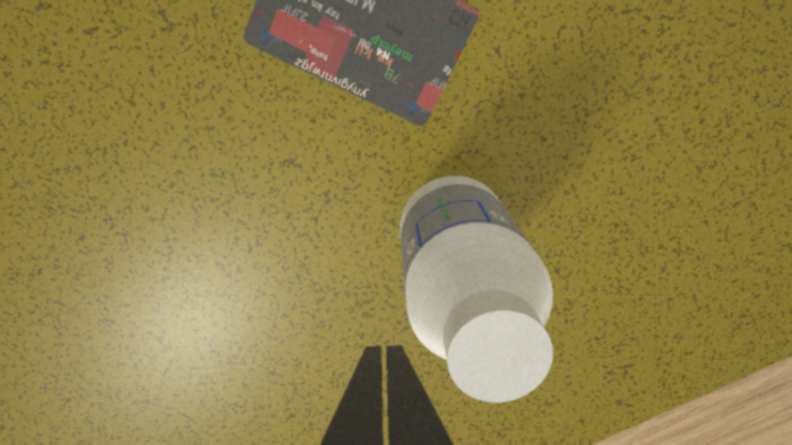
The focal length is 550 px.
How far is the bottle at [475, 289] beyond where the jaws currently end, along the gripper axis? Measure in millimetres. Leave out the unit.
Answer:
48
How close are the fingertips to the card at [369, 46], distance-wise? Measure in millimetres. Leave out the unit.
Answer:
156
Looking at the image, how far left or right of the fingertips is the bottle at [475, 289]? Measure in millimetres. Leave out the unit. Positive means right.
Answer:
+28
